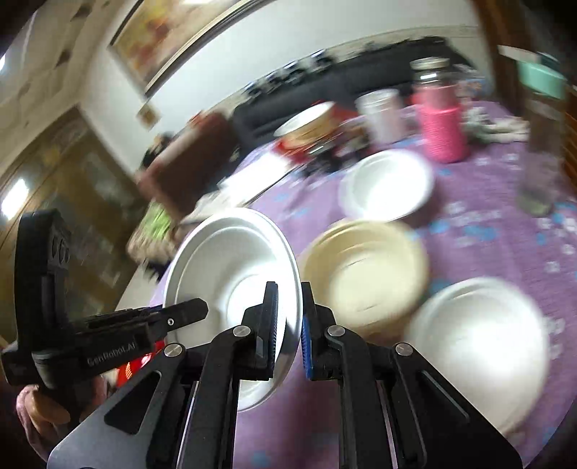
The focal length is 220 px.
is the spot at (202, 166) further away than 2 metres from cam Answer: no
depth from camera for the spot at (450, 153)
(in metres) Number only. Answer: 0.28
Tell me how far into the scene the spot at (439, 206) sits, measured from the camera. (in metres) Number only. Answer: 0.26
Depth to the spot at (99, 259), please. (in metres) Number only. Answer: 2.15
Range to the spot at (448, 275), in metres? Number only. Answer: 0.20
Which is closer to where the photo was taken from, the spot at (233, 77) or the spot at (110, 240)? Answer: spot at (233, 77)
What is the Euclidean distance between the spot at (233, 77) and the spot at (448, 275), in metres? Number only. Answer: 1.87
